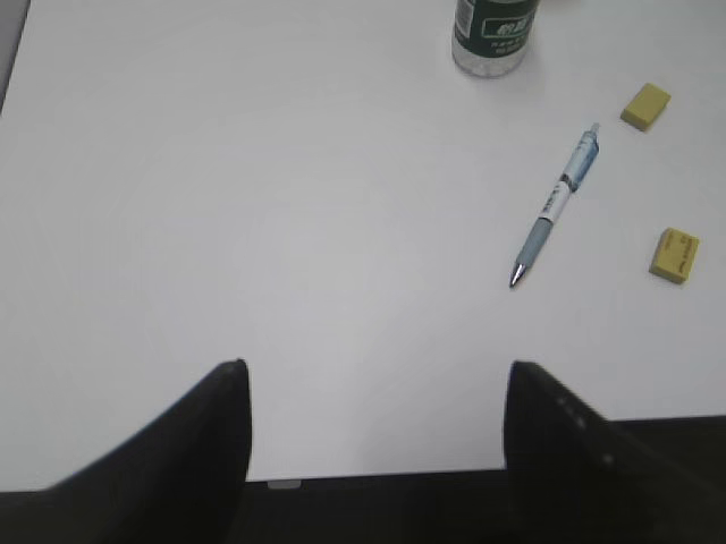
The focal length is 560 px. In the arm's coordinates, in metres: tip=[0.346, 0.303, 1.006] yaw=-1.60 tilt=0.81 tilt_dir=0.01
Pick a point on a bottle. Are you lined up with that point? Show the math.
Bottle: pixel (490, 36)
Going straight down, the gripper lands at: (383, 474)
Error right in the image: about 0.080 m
Error up in the image: about 0.295 m
Image right, in the arm's axes = (cos(yaw), sin(yaw)) = (cos(-1.60), sin(-1.60)) = (-0.029, -1.000)
Image up, in the arm's axes = (-sin(yaw), cos(yaw)) = (1.000, -0.029)
Move = error right * image right + error up * image up = 0.080 * (-0.029, -1.000) + 0.295 * (1.000, -0.029) = (0.293, -0.089) m
New position = tip + move = (0.346, 0.303) + (0.293, -0.089) = (0.639, 0.214) m
Distance to move = sqrt(0.293^2 + (-0.089)^2) = 0.306 m
Lined up (within 0.02 m)? 0.306 >= 0.02, so no
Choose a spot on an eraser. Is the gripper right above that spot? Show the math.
Eraser: pixel (674, 257)
Going straight down, the gripper lands at: (383, 474)
Error right in the image: about 0.194 m
Error up in the image: about 0.136 m
Image right, in the arm's axes = (cos(yaw), sin(yaw)) = (cos(-1.60), sin(-1.60)) = (-0.029, -1.000)
Image up, in the arm's axes = (-sin(yaw), cos(yaw)) = (1.000, -0.029)
Move = error right * image right + error up * image up = 0.194 * (-0.029, -1.000) + 0.136 * (1.000, -0.029) = (0.130, -0.198) m
New position = tip + move = (0.346, 0.303) + (0.130, -0.198) = (0.476, 0.105) m
Distance to move = sqrt(0.130^2 + (-0.198)^2) = 0.237 m
Lined up (within 0.02 m)? 0.237 >= 0.02, so no
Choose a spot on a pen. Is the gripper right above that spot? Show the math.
Pen: pixel (585, 152)
Going straight down, the gripper lands at: (383, 474)
Error right in the image: about 0.150 m
Error up in the image: about 0.220 m
Image right, in the arm's axes = (cos(yaw), sin(yaw)) = (cos(-1.60), sin(-1.60)) = (-0.029, -1.000)
Image up, in the arm's axes = (-sin(yaw), cos(yaw)) = (1.000, -0.029)
Move = error right * image right + error up * image up = 0.150 * (-0.029, -1.000) + 0.220 * (1.000, -0.029) = (0.216, -0.156) m
New position = tip + move = (0.346, 0.303) + (0.216, -0.156) = (0.562, 0.147) m
Distance to move = sqrt(0.216^2 + (-0.156)^2) = 0.266 m
Lined up (within 0.02 m)? 0.266 >= 0.02, so no
